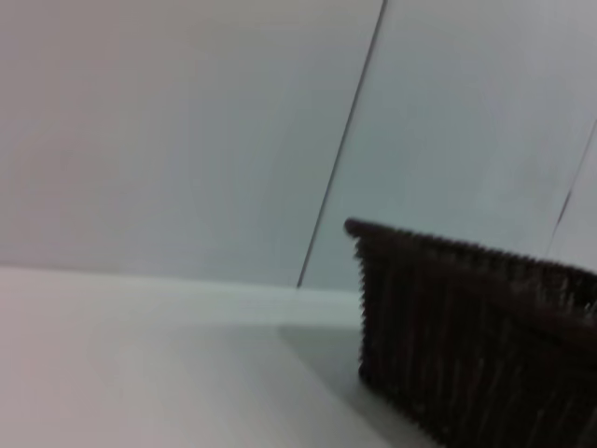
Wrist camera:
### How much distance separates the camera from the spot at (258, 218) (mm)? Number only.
524

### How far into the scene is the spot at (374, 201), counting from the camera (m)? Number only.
0.592

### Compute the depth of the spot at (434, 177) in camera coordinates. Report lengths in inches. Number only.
24.7

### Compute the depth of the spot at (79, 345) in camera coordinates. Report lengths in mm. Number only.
348

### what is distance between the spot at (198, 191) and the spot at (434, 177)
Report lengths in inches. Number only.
10.9

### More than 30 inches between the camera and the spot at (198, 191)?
No

